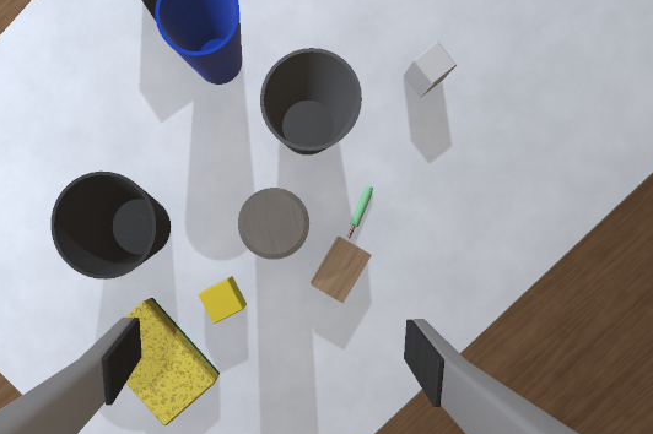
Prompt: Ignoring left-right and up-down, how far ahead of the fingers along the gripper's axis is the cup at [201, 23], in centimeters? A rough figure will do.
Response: 32 centimeters

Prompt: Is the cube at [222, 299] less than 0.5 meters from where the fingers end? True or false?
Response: true

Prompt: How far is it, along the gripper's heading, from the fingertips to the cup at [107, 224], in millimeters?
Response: 315 millimeters

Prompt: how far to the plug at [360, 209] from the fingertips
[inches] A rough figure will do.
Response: 13 inches

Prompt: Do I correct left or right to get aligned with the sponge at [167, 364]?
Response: left

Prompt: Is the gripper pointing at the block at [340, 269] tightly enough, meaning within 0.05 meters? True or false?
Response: false

